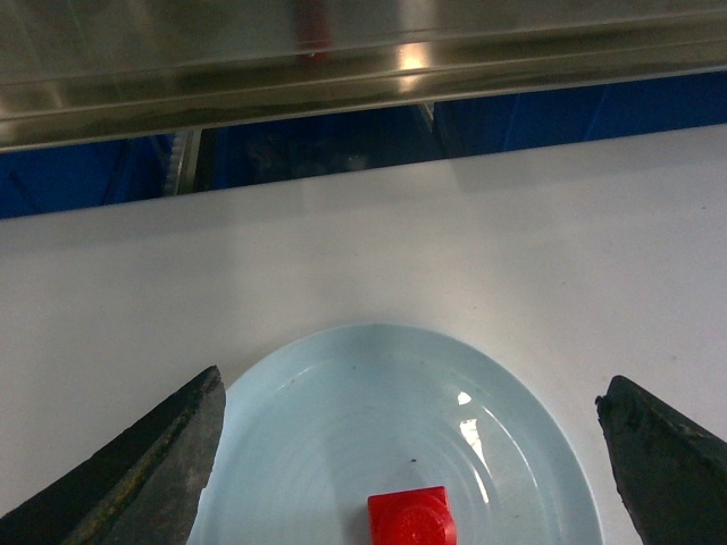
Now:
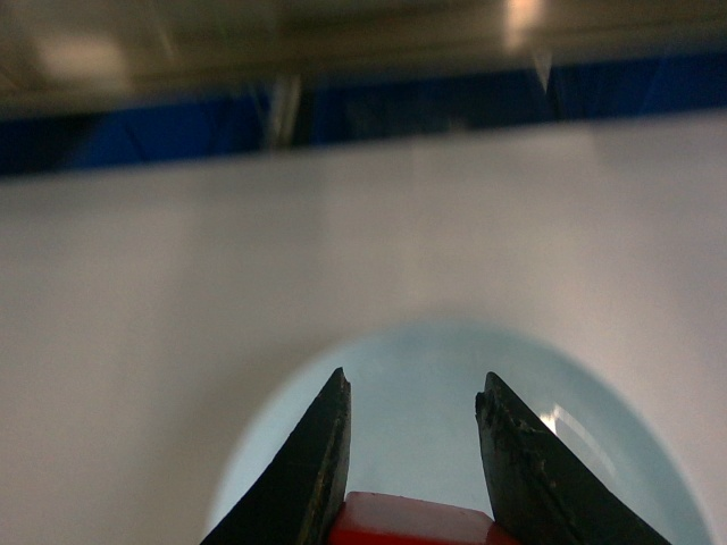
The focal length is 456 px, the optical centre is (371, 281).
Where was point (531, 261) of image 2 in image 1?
[407, 273]
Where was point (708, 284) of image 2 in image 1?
[543, 281]
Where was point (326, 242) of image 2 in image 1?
[230, 268]
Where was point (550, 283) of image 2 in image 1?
[424, 289]
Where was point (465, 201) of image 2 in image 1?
[351, 226]
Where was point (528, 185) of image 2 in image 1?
[403, 210]
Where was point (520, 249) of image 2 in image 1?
[399, 263]
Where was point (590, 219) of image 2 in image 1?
[453, 235]
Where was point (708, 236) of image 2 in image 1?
[542, 244]
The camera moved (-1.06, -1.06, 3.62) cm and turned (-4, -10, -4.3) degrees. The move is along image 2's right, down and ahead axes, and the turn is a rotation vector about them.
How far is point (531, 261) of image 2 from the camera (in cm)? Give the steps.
Same point in image 1: (407, 273)
Lens distortion: small
Corrected for the turn = (407, 273) rotated by (4, 10, 4.3) degrees = (491, 246)
Shift in x = 491 - 531 = -40 px
Pixels from centre = 491 - 371 = 120 px
Depth = (focal length × move right - pixels from centre × move ahead) / shift = (456 × (-1.06) - 120 × 3.62) / (-40) = (-483.36 - 434.4) / (-40) = -917.76 / (-40) = 22.9 cm
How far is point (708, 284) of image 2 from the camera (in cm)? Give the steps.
Same point in image 1: (543, 281)
Lens distortion: small
Corrected for the turn = (543, 281) rotated by (4, 10, 4.3) degrees = (642, 265)
Shift in x = 642 - 708 = -66 px
Pixels from centre = 642 - 371 = 271 px
Depth = (focal length × move right - pixels from centre × move ahead) / shift = (456 × (-1.06) - 271 × 3.62) / (-66) = (-483.36 - 981.02) / (-66) = -1464.38 / (-66) = 22.2 cm
